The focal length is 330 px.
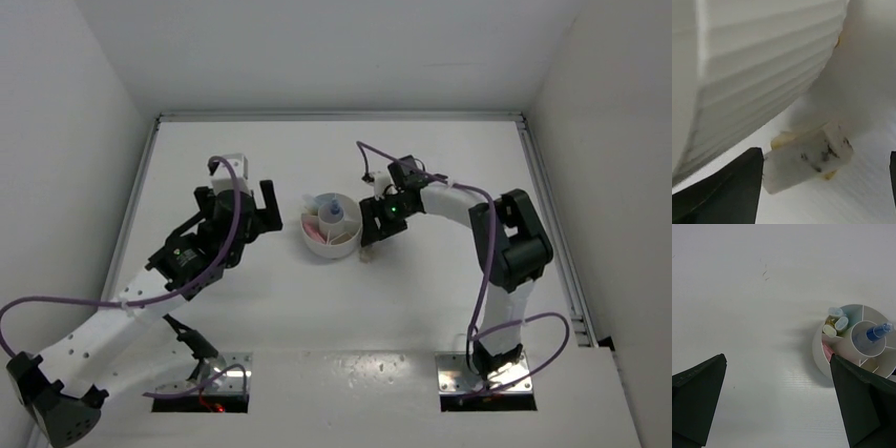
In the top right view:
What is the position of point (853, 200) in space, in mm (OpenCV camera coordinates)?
(39, 49, 181)

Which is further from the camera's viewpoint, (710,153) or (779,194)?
(779,194)

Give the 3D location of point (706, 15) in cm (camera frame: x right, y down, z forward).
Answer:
(-1.4, -1.8, 6.4)

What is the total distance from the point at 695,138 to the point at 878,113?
0.096 m

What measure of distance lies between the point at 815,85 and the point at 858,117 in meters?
0.027

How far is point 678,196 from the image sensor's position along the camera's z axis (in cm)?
9.7

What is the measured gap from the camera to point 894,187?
0.457 feet

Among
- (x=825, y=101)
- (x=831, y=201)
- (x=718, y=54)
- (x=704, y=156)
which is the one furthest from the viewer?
(x=831, y=201)

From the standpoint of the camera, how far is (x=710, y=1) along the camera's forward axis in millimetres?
64

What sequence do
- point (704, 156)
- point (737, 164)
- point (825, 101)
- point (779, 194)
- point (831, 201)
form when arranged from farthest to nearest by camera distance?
point (779, 194)
point (831, 201)
point (825, 101)
point (737, 164)
point (704, 156)

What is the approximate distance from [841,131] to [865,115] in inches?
0.61

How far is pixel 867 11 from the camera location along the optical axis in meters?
0.139

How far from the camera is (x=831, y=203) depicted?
0.628ft

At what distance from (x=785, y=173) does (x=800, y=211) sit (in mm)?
53

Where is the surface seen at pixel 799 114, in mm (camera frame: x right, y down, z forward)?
(9, 1, 181)

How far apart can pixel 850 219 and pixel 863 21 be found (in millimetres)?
113

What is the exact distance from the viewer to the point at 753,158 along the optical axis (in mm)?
138

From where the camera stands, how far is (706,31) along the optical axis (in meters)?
0.065

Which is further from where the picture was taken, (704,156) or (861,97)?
(861,97)

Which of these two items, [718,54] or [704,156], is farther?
[704,156]

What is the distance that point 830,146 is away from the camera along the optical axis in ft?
0.485

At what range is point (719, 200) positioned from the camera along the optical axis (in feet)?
0.315

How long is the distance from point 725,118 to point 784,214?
0.147 m
